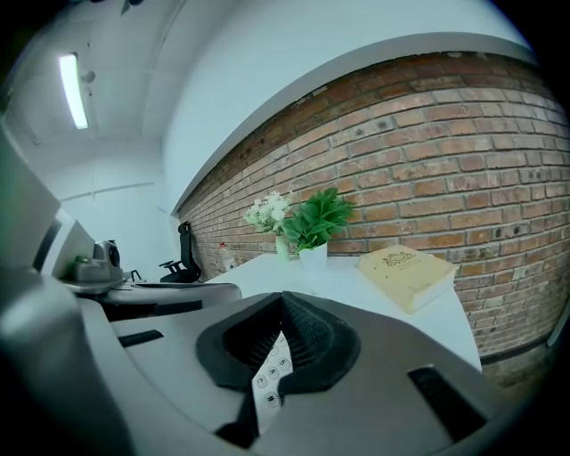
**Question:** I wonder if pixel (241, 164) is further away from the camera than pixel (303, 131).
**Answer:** Yes

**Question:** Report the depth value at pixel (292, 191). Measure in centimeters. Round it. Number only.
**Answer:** 61

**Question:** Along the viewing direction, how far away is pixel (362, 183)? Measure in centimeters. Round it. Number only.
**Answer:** 42

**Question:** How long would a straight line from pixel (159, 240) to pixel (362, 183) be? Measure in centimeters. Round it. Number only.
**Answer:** 286

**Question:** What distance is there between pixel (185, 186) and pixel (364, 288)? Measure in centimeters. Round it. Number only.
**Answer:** 154

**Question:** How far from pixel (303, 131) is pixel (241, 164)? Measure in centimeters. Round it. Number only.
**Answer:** 45

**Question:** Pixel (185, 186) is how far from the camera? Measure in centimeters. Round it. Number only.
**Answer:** 113

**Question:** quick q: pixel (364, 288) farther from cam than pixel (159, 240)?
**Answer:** No

